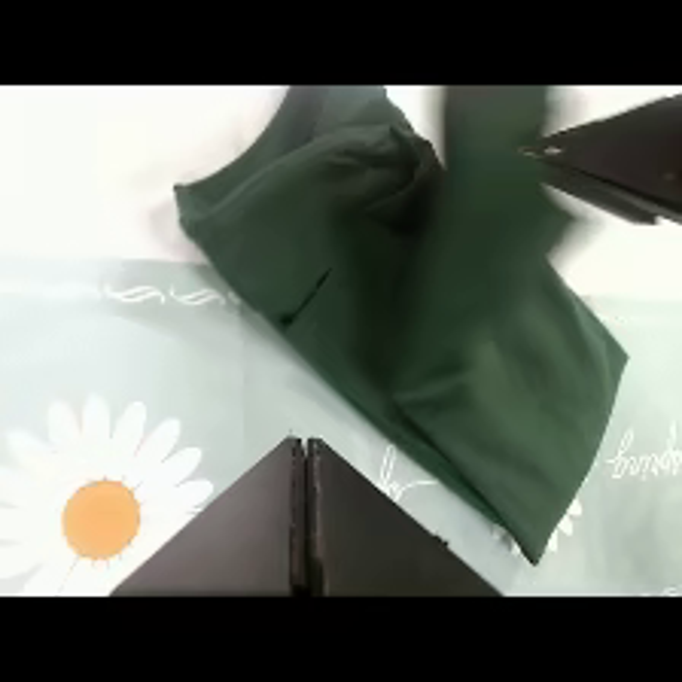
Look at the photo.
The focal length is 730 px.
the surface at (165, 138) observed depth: 15.7 inches
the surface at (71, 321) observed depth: 14.2 inches
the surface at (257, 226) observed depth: 16.3 inches
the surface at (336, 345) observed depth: 17.2 inches
